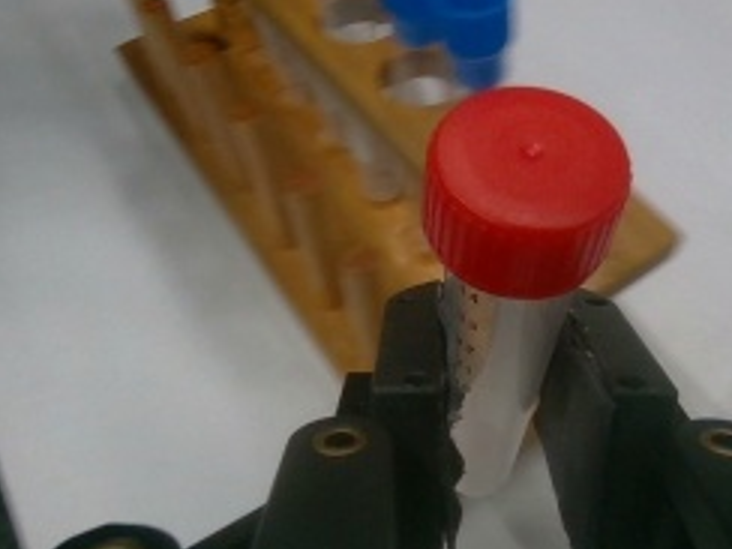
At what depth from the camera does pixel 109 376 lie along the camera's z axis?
0.741 feet

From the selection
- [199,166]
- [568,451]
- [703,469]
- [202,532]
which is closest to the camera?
[703,469]

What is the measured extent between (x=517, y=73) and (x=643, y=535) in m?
0.26

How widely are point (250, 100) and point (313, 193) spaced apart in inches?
4.73

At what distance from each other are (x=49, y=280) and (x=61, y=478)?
78mm

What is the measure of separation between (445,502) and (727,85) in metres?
0.28

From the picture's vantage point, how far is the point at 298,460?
68 millimetres

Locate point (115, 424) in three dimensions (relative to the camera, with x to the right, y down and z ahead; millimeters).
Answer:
(-80, 48, 216)

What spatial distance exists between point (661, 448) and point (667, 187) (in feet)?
0.69

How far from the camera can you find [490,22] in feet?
0.41

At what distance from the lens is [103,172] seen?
0.918 ft

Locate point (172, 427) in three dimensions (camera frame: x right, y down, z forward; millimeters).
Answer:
(-61, 49, 213)

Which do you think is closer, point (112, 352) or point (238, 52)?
point (112, 352)

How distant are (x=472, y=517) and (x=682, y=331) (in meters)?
0.10

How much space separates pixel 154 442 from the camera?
21.1 centimetres

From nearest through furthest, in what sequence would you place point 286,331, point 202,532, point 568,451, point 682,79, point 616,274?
1. point 568,451
2. point 616,274
3. point 202,532
4. point 286,331
5. point 682,79

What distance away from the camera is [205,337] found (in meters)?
0.23

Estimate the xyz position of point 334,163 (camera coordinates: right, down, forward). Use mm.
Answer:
(-11, -42, 251)

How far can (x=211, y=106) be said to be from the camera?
20.9 centimetres

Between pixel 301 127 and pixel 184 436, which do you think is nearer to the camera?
pixel 184 436

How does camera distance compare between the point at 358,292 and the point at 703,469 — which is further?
the point at 358,292

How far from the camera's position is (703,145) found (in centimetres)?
26.4

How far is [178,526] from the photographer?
0.20m
